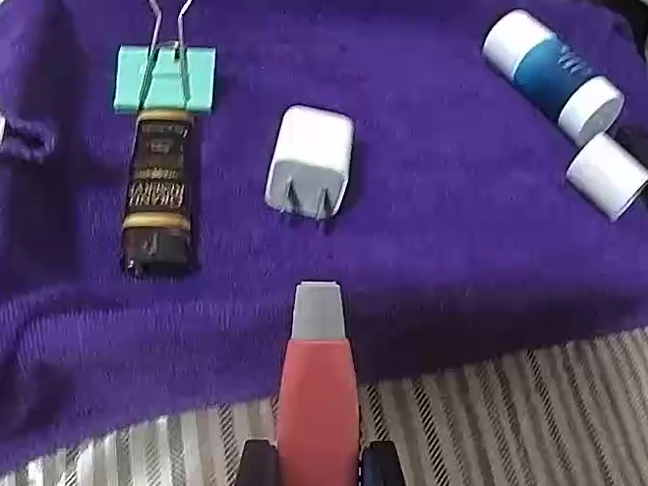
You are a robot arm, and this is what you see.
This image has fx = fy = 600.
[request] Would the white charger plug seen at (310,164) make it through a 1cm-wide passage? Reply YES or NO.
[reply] NO
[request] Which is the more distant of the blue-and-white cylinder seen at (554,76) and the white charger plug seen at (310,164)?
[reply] the blue-and-white cylinder
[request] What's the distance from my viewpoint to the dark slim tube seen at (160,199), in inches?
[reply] roughly 7.9in
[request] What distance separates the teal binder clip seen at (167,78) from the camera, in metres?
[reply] roughly 0.234m
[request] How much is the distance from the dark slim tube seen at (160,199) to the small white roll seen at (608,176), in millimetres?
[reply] roughly 191mm
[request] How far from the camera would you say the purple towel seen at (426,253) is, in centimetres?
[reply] roughly 22.4cm
